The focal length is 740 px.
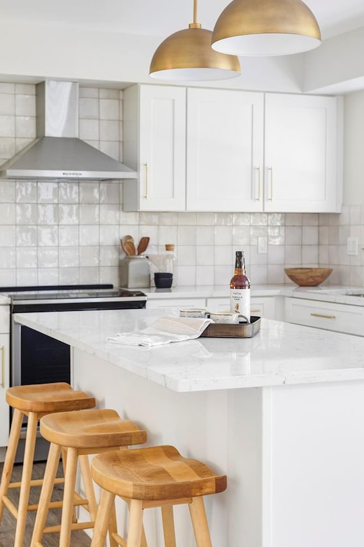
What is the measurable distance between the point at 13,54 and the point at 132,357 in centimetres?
291

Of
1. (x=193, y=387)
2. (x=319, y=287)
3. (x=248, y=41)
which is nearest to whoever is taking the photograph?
(x=193, y=387)

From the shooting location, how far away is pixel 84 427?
2511 millimetres

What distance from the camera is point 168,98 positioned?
4.74 m

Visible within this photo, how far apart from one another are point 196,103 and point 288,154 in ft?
2.39

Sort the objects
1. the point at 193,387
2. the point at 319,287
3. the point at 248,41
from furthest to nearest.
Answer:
the point at 319,287
the point at 248,41
the point at 193,387

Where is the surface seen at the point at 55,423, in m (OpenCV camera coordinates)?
(-0.43, 0.51, 2.56)

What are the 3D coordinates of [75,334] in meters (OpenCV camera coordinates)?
(-0.37, 0.21, 2.55)

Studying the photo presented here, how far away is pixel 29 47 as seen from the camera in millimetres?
4432

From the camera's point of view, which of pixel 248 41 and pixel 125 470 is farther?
pixel 248 41

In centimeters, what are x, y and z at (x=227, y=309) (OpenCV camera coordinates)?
(28, 22, 460)

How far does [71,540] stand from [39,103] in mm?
2735

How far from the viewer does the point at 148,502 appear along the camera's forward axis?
1952 millimetres

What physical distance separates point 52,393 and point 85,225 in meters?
2.05

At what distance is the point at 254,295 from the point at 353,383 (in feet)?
9.15

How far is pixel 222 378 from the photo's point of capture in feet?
5.89

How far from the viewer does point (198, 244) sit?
17.2ft

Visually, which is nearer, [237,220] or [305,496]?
[305,496]

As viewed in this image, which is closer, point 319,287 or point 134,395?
point 134,395

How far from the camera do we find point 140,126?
4.69 m

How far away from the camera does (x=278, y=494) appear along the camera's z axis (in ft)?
6.31

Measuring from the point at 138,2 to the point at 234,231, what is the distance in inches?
73.6

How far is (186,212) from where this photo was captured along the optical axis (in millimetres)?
5098
